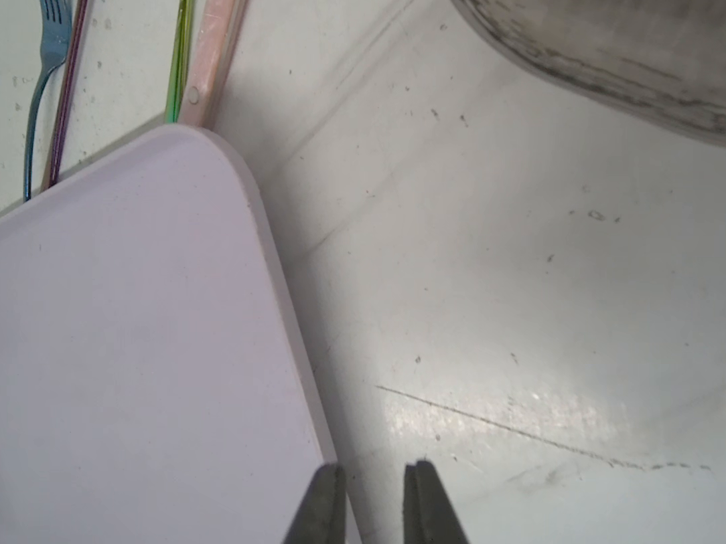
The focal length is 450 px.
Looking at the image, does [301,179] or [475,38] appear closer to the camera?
[475,38]

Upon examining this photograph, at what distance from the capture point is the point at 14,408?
30.5 centimetres

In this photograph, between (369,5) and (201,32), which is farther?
(201,32)

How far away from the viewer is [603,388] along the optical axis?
0.422 ft

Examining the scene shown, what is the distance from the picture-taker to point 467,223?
13.8 cm

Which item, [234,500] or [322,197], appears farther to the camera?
[234,500]

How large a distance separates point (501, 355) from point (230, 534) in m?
0.15

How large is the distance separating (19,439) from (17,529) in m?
0.07

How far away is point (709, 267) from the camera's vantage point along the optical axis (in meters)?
0.11

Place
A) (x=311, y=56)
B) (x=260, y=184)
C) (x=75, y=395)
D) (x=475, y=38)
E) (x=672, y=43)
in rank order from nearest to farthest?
1. (x=672, y=43)
2. (x=475, y=38)
3. (x=311, y=56)
4. (x=260, y=184)
5. (x=75, y=395)

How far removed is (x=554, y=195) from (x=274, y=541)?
174mm

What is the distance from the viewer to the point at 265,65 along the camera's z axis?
0.16m

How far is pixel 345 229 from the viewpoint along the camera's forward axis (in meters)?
0.16

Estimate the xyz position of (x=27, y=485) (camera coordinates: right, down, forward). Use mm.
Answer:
(-216, 127, 312)

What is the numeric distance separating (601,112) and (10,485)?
40.7cm

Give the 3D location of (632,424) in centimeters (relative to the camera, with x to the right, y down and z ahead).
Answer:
(7.6, 3.9, 12.7)

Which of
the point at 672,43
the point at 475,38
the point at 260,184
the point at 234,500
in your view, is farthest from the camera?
the point at 234,500

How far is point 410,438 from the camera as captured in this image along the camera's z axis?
163 millimetres

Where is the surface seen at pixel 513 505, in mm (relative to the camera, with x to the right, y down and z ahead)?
(48, 69, 149)

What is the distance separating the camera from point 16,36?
24.7cm

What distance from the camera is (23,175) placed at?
0.25 metres

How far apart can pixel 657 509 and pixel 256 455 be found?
0.14 metres

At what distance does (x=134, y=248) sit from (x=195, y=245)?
0.04 metres
